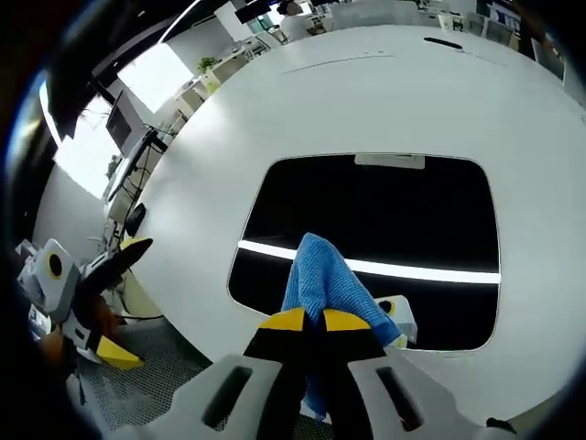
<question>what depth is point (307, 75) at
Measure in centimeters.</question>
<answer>33.7 centimeters</answer>
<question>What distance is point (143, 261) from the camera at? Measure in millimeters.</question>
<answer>284 millimeters</answer>
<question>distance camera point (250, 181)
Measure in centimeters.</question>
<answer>22.9 centimeters</answer>
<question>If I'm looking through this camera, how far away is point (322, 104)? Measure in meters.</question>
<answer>0.248 meters</answer>
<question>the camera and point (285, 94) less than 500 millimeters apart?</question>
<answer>yes</answer>
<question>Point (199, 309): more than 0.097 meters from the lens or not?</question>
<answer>yes</answer>
